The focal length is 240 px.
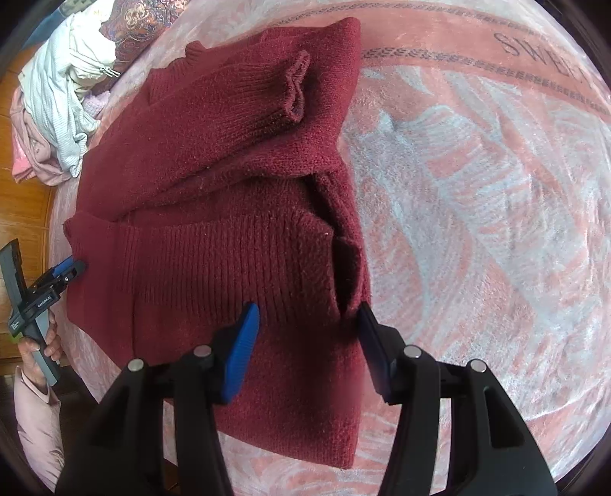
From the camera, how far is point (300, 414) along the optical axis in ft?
0.405

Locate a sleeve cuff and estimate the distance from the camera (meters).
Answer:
[294, 91], 0.129 meters

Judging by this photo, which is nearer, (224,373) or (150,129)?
(224,373)

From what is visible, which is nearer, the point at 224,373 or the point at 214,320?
the point at 224,373

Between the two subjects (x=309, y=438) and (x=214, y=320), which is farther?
(x=214, y=320)

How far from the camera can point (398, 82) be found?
0.440ft

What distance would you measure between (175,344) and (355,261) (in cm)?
15.9

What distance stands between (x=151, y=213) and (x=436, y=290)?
0.813 ft

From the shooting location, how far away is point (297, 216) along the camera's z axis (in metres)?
0.137

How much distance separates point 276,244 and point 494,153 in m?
0.164

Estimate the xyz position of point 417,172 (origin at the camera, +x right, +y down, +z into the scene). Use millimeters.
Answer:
(70, -50, 131)

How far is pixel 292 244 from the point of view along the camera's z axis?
0.137 metres

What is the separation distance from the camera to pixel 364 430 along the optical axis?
5.07 inches

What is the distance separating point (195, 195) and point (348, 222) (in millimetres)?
123

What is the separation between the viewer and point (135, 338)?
180 millimetres

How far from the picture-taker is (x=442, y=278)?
0.124 metres

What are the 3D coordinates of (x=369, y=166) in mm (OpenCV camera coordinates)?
(40, -55, 141)

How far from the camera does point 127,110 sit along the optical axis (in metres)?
0.249

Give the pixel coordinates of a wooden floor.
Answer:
(23, 206)
